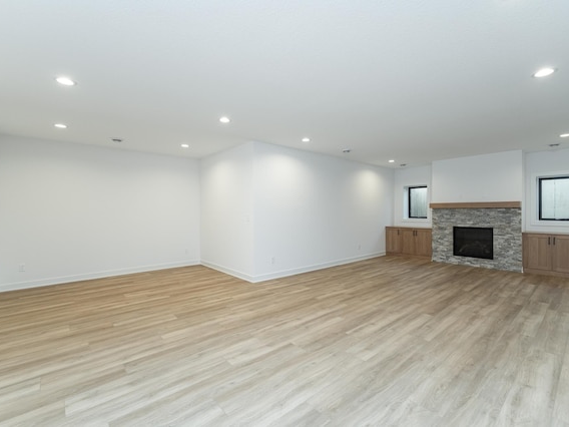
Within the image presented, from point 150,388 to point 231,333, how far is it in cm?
105

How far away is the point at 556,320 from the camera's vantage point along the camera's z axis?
10.7ft

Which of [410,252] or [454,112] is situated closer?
[454,112]

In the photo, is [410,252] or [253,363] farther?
[410,252]

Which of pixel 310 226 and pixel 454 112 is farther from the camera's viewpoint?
pixel 310 226

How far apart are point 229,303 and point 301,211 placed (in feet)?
8.48

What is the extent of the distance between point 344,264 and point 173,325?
454 cm

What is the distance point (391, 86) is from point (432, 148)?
140 inches

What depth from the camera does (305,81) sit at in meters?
2.83

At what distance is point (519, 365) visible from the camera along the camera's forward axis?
92.3 inches

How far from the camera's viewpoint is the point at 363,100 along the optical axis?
329 cm

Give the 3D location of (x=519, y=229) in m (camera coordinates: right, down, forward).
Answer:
(5.11, 0.34, 5.88)

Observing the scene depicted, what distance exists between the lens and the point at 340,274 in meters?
5.91

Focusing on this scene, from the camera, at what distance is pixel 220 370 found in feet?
7.90

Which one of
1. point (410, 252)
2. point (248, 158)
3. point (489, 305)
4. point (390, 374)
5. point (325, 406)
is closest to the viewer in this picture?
point (325, 406)

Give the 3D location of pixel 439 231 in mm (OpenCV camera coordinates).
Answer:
(4047, 457, 7161)

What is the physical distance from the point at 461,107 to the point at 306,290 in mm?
3494

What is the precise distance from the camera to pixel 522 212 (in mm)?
5931

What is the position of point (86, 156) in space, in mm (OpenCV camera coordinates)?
(-3896, -1119, 5765)

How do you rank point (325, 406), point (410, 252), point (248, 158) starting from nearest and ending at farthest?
point (325, 406)
point (248, 158)
point (410, 252)

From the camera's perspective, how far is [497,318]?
3382 mm

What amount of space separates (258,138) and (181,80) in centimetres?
235

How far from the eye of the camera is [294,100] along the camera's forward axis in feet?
11.0
